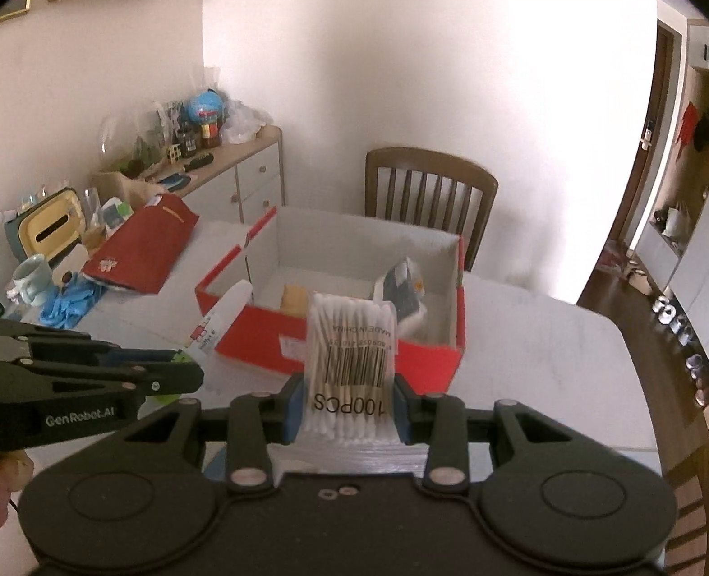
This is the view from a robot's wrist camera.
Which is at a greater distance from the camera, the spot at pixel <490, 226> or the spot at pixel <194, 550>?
the spot at pixel <490, 226>
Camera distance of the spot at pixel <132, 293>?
approximately 0.475 metres
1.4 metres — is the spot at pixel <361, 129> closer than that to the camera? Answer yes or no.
yes
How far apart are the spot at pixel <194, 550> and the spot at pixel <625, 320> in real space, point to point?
approximately 2.366 metres
